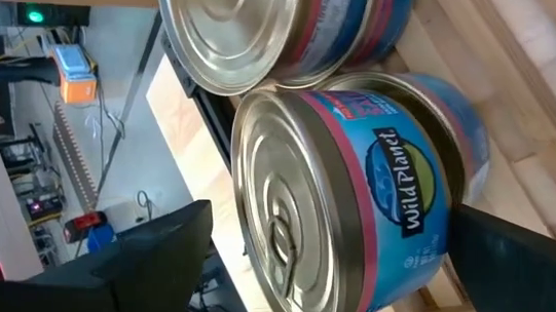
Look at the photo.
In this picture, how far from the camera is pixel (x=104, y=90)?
Approx. 113.7 inches
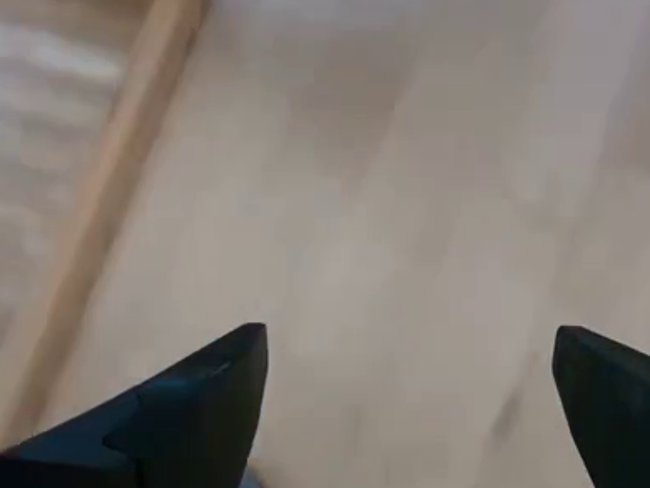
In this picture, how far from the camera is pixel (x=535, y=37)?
Approx. 9.9 inches
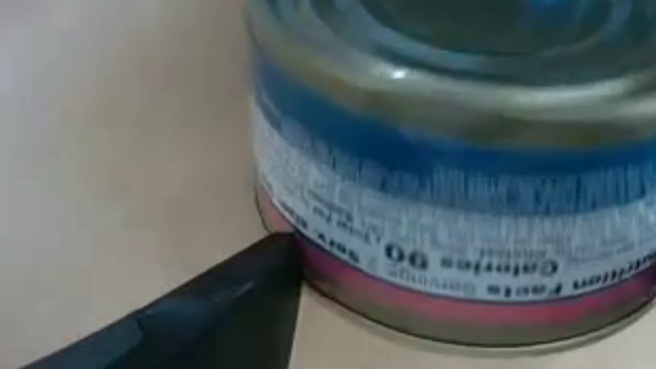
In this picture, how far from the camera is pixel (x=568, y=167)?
Approx. 3.1 inches
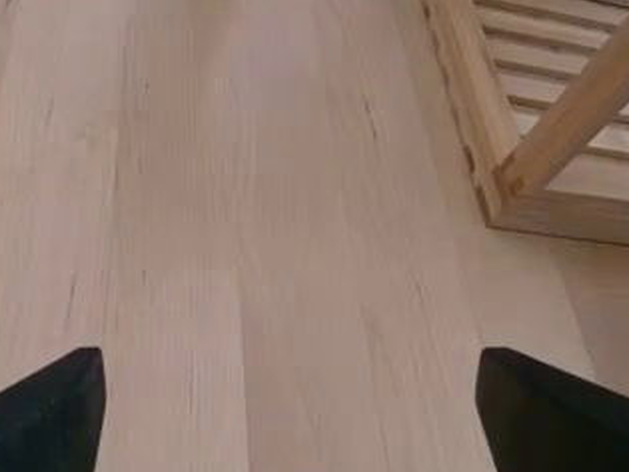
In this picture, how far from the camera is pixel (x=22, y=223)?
Approx. 8.5 inches
